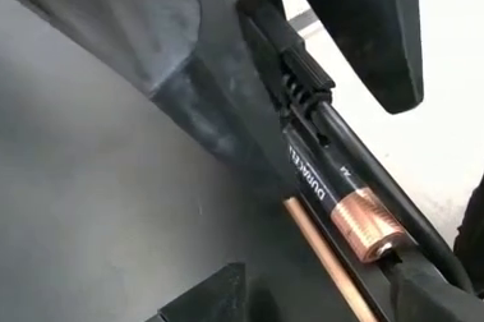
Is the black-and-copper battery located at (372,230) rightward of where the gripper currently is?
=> Yes
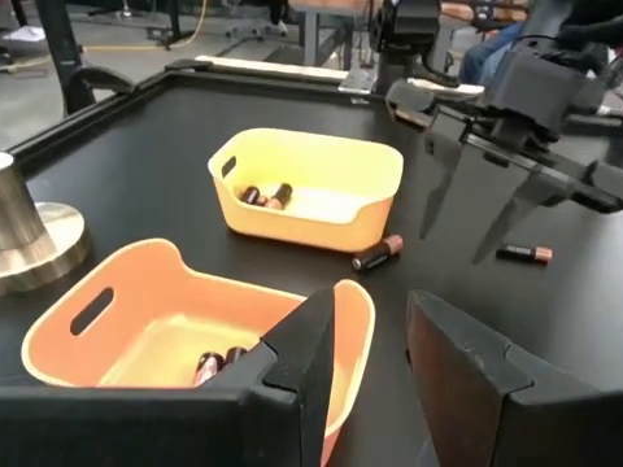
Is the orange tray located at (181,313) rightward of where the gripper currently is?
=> No
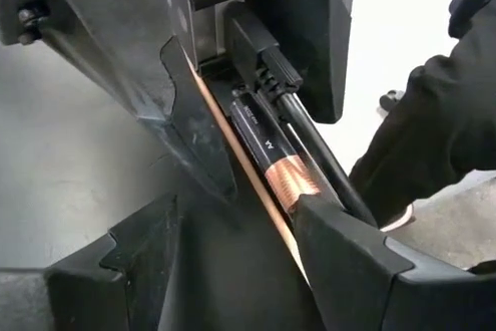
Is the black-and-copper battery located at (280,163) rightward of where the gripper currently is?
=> Yes
